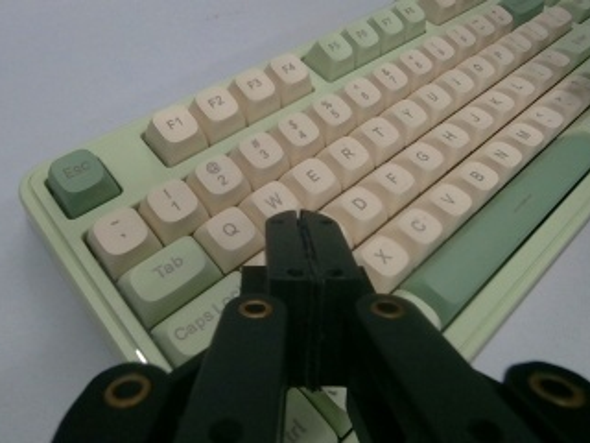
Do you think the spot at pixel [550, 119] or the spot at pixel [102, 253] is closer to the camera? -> Going with the spot at pixel [102, 253].
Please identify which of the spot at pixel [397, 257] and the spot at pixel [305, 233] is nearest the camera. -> The spot at pixel [305, 233] is closer to the camera.
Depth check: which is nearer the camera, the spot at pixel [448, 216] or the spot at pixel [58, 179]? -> The spot at pixel [58, 179] is closest.
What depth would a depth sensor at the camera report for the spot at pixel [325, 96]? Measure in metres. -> Estimated at 0.166 metres.
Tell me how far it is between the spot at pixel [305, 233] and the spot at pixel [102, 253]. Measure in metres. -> My estimate is 0.066 metres.
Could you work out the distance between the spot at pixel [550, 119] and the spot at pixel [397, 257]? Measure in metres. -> About 0.112 metres apart.
